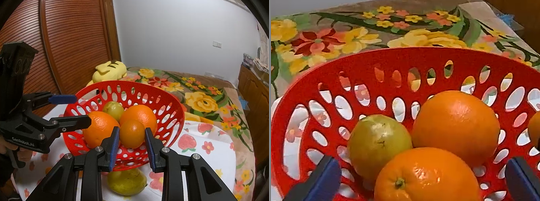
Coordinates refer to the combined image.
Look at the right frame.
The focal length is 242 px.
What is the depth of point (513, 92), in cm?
24.6
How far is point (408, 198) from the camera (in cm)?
13.4
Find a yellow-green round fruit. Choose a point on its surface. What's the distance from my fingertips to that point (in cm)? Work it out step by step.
Where the fingertips would meet: pixel (424, 156), depth: about 13.1 cm
Yellow-green round fruit: pixel (379, 141), depth: about 19.2 cm
Ahead = object depth - fingertip depth = 19.2 - 13.1 = 6.1 cm
Right of the fingertips: about -3.7 cm
Down from the fingertips: about 0.5 cm
Distance = sqrt(ahead^2 + right^2 + down^2) = sqrt(6.1^2 + (-3.7)^2 + 0.5^2) = 7.2 cm
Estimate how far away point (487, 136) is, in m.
0.207
